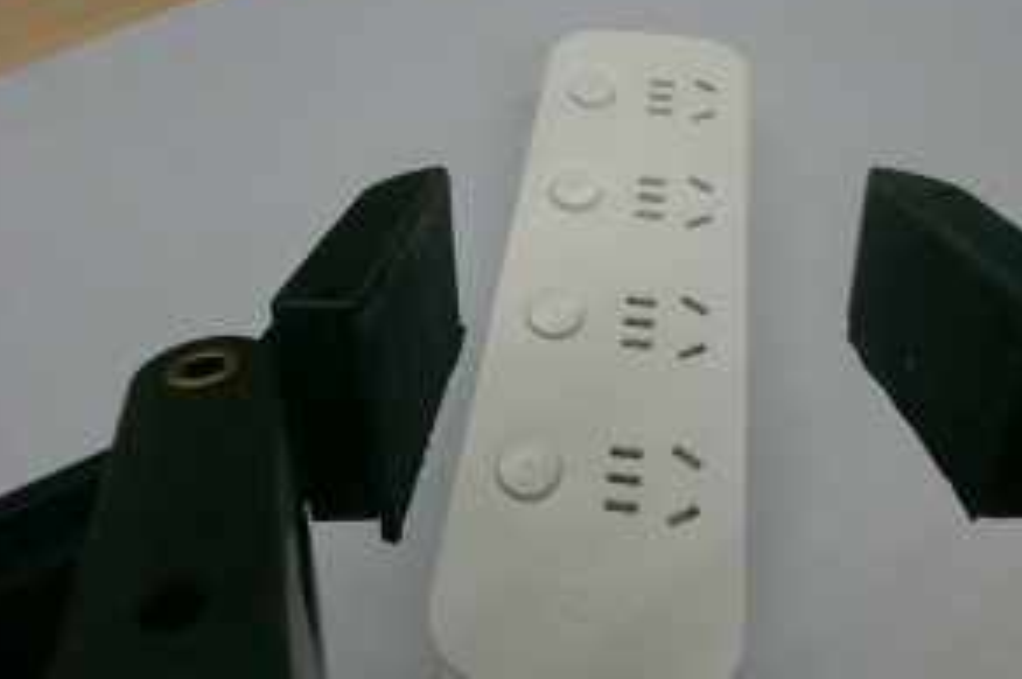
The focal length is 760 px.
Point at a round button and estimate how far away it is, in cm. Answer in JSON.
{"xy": [526, 460], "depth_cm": 17.8}
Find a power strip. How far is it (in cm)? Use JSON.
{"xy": [589, 586], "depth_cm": 16.4}
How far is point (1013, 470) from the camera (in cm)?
8.1
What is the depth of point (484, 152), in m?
0.277
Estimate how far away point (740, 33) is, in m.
0.316
